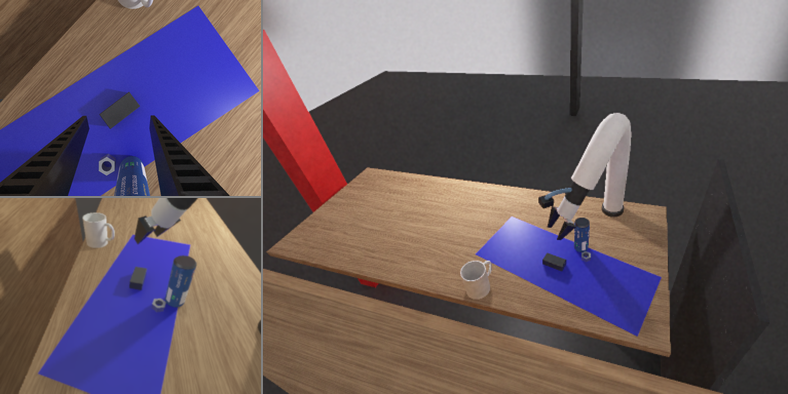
The camera is separated from the nut at <104, 168> by 0.251 meters.
The camera is separated from the block at <119, 110> by 0.240 meters.
The camera is separated from the spot at <137, 163> by 0.228 meters.
The camera is separated from the can at <131, 178> by 0.177 meters.
